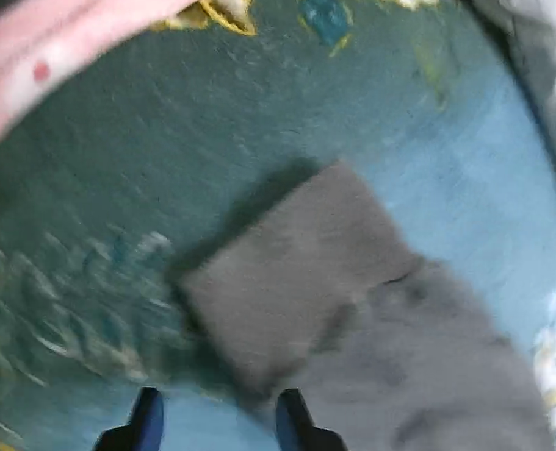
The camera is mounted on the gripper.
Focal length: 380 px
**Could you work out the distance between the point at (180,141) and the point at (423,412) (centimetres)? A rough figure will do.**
I get 18 centimetres.

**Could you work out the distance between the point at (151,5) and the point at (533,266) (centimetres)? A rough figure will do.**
I get 31 centimetres.

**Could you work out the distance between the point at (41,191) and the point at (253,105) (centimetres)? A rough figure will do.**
I get 9 centimetres.

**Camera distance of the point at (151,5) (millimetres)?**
Estimated at 141 millimetres.

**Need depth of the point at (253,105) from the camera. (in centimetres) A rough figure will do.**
I'd say 16 centimetres.

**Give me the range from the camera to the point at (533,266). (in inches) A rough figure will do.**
It's 10 inches away.

